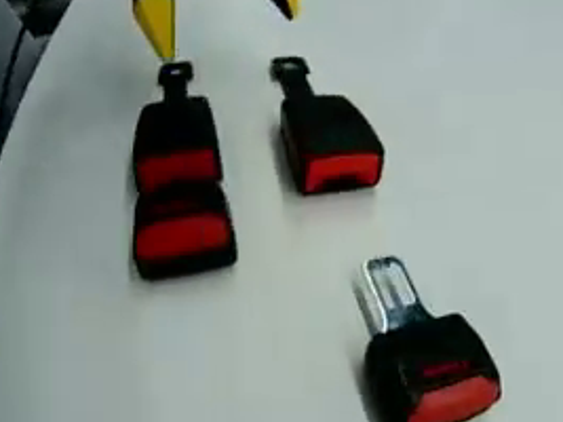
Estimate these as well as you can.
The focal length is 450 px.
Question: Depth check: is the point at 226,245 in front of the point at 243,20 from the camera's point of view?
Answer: Yes.

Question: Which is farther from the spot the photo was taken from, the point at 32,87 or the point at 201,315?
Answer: The point at 32,87.

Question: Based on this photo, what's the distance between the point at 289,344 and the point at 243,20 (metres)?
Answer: 0.348 metres.

